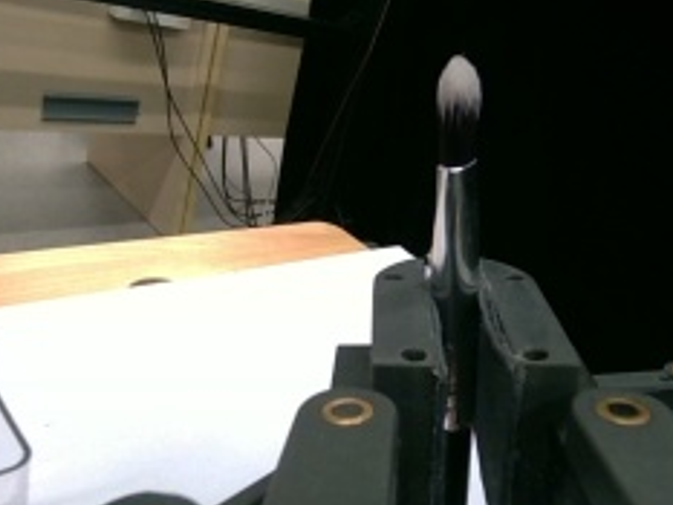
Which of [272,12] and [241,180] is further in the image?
[241,180]

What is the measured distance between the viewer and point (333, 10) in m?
1.402

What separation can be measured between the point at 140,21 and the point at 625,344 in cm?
124.0

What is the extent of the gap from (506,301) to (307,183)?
4.958ft

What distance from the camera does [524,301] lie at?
93 millimetres

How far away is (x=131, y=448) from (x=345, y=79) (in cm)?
125.9

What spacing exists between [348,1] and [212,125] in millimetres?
511

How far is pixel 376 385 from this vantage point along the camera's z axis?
0.259 feet

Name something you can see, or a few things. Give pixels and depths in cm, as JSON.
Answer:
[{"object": "brush", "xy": [457, 105], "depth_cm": 8.9}]

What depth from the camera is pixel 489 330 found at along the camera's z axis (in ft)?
0.287

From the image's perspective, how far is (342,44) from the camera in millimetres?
1440

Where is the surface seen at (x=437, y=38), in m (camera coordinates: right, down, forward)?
(0.241, -0.504, 1.484)

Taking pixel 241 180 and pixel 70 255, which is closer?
pixel 70 255

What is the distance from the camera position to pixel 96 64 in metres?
1.432

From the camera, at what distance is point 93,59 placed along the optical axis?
142.4 centimetres

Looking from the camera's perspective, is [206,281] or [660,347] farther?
[660,347]

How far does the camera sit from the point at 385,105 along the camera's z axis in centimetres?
154.2

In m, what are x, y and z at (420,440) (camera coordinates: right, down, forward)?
(0.011, 0.024, 0.078)
